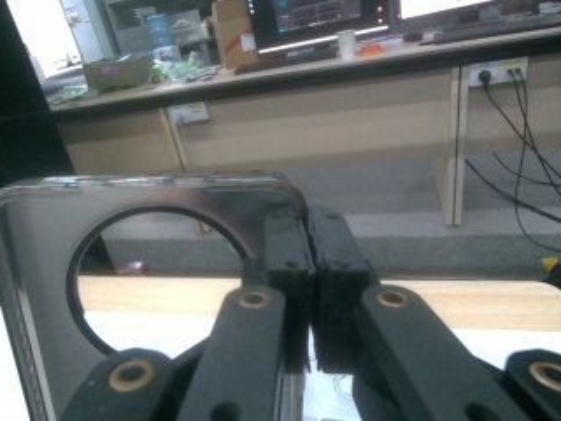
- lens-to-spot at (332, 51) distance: 5 feet.
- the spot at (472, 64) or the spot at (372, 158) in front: The spot at (472, 64).
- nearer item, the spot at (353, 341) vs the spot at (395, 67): The spot at (353, 341).
